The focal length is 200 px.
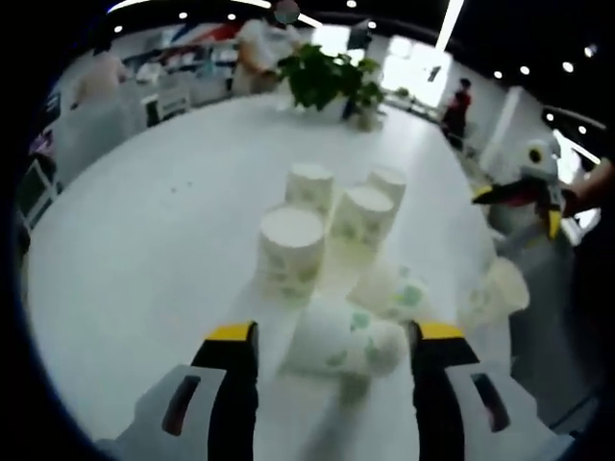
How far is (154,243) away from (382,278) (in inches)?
11.22

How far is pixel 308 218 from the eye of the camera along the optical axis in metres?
0.17

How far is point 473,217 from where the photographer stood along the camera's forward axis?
41.0 cm

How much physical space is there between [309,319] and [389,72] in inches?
217.83

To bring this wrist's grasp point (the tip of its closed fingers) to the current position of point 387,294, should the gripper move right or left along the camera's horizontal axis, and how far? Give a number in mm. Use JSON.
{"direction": "right", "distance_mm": 52}

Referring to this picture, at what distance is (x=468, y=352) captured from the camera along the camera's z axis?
0.06 m

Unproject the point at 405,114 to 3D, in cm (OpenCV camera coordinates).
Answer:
(64.0, -101.8, 141.5)

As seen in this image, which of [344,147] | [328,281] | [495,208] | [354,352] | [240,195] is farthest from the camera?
[495,208]

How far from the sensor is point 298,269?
159 mm

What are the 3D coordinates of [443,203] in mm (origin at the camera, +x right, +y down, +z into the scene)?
(265, -76, 416)

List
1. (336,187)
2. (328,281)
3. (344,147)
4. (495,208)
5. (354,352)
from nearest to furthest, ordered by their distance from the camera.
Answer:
(354,352), (328,281), (336,187), (344,147), (495,208)

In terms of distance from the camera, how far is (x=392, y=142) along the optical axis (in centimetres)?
65.2

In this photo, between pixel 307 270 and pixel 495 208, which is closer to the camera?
pixel 307 270

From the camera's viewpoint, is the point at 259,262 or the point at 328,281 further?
the point at 328,281

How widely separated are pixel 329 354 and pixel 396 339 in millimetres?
54

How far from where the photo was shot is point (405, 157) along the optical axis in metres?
0.56

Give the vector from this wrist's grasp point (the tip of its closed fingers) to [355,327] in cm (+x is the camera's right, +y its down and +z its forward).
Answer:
(2.1, 1.3, 0.8)

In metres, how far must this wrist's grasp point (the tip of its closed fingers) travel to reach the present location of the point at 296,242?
0.06

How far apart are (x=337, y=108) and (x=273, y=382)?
764 mm

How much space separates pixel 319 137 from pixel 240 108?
496 millimetres

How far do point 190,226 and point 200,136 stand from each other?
385 millimetres

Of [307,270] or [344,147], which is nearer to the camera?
[307,270]

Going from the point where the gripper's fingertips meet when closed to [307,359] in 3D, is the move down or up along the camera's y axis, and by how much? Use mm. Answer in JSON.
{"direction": "down", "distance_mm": 35}

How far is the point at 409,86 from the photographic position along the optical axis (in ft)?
12.02

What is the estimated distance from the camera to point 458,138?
226.3 cm

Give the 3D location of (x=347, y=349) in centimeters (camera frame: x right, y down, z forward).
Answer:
(1.3, 7.7, 12.4)

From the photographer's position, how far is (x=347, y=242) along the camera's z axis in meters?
0.22
